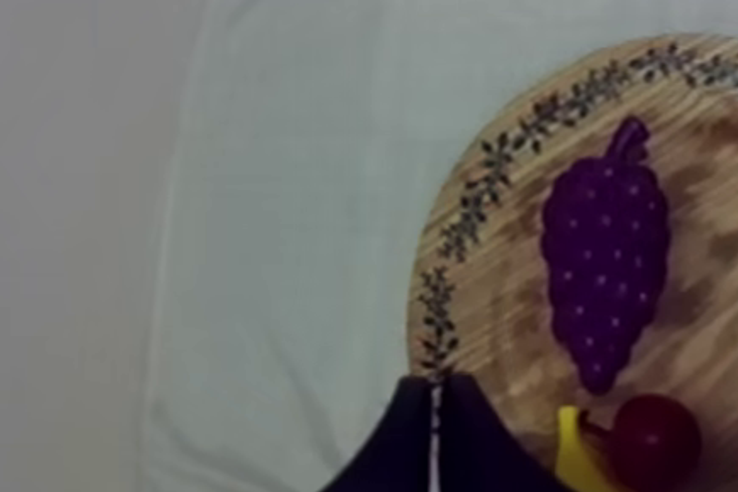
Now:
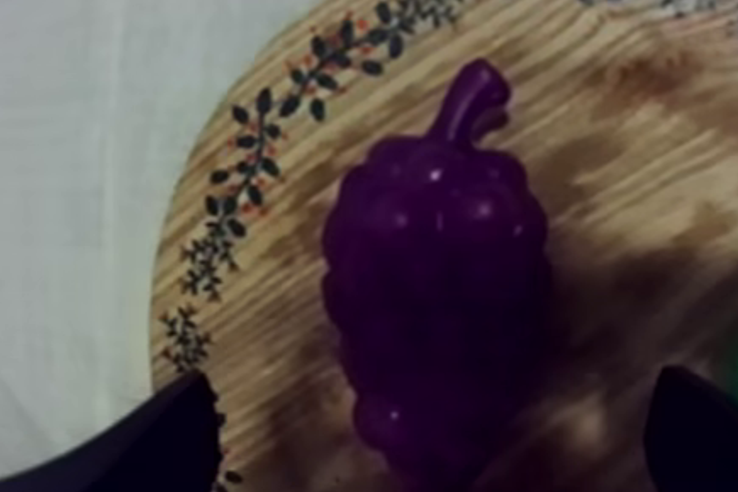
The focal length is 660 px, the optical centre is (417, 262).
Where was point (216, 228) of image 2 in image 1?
[466, 216]
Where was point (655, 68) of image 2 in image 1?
[732, 124]
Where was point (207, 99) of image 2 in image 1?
[460, 138]
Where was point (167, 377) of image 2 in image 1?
[420, 313]
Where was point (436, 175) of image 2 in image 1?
[610, 173]
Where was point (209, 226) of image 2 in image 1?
[462, 215]
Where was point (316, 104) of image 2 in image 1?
[535, 143]
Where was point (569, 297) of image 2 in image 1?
[682, 260]
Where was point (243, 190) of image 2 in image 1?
[486, 193]
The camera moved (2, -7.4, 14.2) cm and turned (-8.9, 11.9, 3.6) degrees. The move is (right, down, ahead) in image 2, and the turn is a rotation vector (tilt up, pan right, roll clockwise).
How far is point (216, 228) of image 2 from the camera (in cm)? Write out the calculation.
In image 1: (466, 216)
Lens distortion: small
Corrected for the turn = (466, 216) rotated by (8.9, -11.9, -3.6) degrees = (321, 111)
Disparity in y = 111 − 228 = -117 px
Pixels from centre = 111 − 262 = -151 px
Depth = (focal length × move down − pixels from centre × move ahead) / disparity = (660 × (-7.4) − (-151) × 14.2) / (-117) = (-4884 − (-2144.2)) / (-117) = -2739.8 / (-117) = 23.4 cm
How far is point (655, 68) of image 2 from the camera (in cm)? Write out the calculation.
In image 1: (732, 124)
Lens distortion: too large to triangulate
Depth by eye ≈ 19.5 cm
